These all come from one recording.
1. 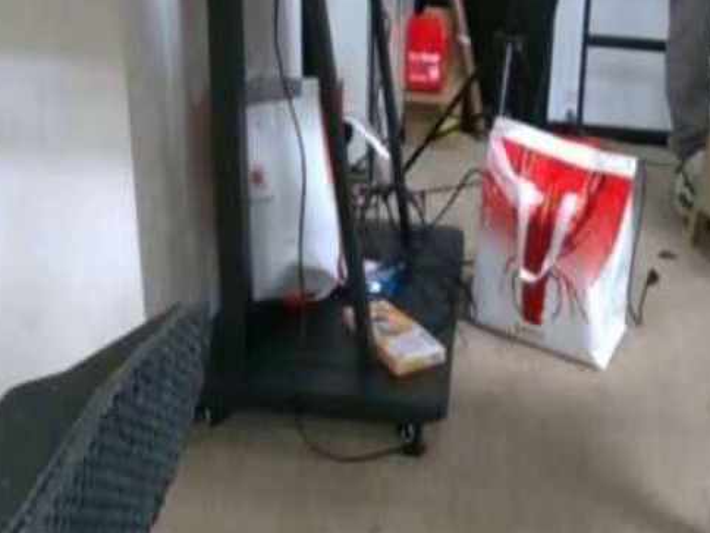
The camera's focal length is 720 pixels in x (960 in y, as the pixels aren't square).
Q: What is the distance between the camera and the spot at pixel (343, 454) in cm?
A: 109.8
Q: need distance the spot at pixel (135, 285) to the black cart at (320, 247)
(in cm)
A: 31.1
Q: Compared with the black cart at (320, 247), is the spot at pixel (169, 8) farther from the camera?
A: no
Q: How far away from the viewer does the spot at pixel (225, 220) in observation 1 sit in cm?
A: 110.5
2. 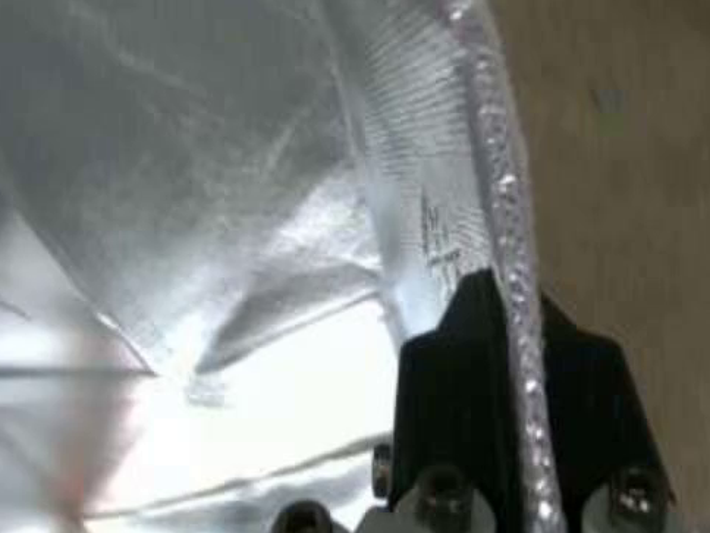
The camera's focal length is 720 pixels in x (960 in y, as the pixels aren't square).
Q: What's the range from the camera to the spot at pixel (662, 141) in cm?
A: 58.2
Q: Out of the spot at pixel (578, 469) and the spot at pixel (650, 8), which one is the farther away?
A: spot at pixel (650, 8)
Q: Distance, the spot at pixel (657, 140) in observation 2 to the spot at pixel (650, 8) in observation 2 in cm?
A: 15.5
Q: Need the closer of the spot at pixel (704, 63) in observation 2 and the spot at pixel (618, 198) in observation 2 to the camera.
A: spot at pixel (618, 198) in observation 2
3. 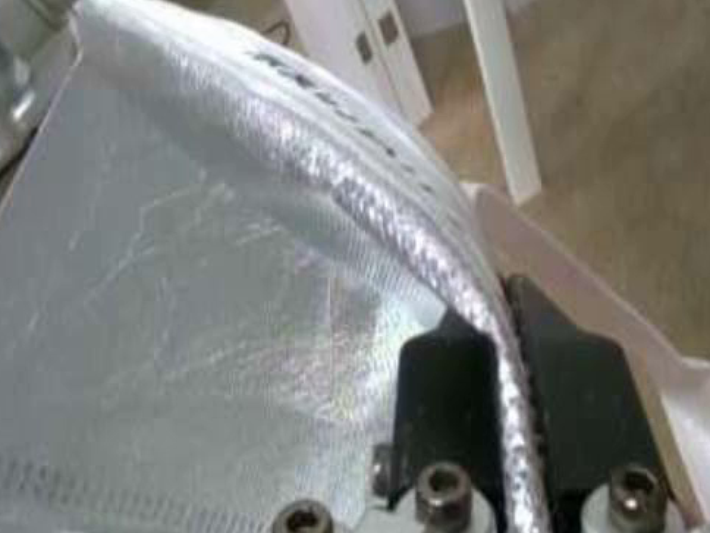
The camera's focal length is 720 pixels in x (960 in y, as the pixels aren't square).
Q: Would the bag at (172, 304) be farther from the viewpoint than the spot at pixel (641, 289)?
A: no
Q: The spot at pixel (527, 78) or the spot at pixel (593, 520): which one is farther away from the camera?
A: spot at pixel (527, 78)
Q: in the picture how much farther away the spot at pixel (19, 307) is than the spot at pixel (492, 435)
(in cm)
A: 9.3
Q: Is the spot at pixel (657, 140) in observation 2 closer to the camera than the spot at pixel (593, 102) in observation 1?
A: yes
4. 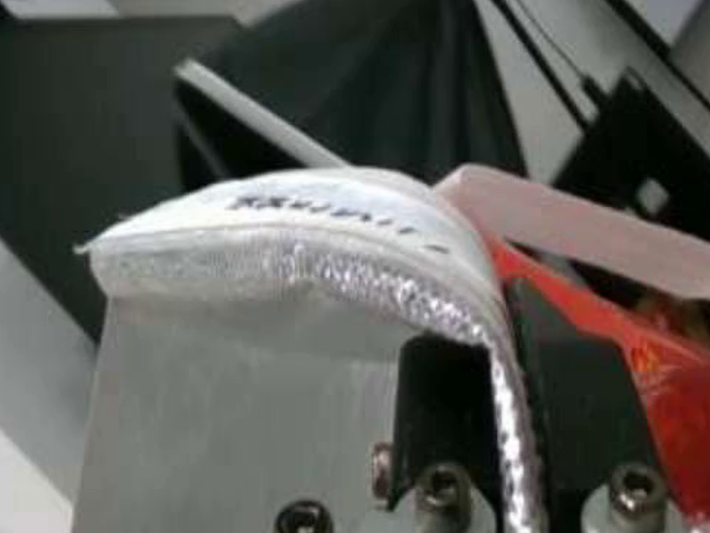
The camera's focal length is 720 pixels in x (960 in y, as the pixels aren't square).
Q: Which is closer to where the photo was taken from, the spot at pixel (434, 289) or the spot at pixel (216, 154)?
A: spot at pixel (434, 289)
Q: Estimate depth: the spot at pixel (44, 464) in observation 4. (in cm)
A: 91.2
